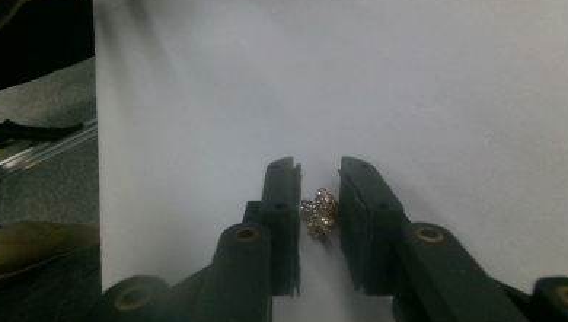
**Question:** The spot at (x=115, y=280) from the small jewelled trinket near (x=319, y=211), distance in centimetres? Reply in plain English.
**Answer:** Measured point to point, the spot at (x=115, y=280) and the small jewelled trinket near (x=319, y=211) are 8.6 centimetres apart.

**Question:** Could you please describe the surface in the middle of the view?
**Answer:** It is a plain, smooth white surface.

**Question:** From the viewpoint of this shot, is the small jewelled trinket near (x=319, y=211) under 20 centimetres away?
**Answer:** yes

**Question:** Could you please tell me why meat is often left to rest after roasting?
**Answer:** Resting helps the meat hold on to its juices when it is carved.

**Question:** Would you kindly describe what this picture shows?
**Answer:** The picture shows a dark two-jawed gripper positioned around a small, glittering gold-toned object over a plain white surface.

**Question:** how far away is the spot at (x=434, y=47) from the camera in this shot
Report lengths in centimetres. Reply in plain English.
**Answer:** From where the picture was taken, the spot at (x=434, y=47) is about 14.6 centimetres away.

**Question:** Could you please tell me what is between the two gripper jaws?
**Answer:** A small, shiny, gold-coloured sparkly object is between the two gripper jaws.

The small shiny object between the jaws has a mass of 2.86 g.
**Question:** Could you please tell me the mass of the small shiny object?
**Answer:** The small shiny object has a mass of 2.86 g.

**Question:** I'd like the distance from the camera to the spot at (x=491, y=303). Report lengths in centimetres. Reply in plain English.
**Answer:** The image puts the spot at (x=491, y=303) at a depth of 4.8 centimetres.

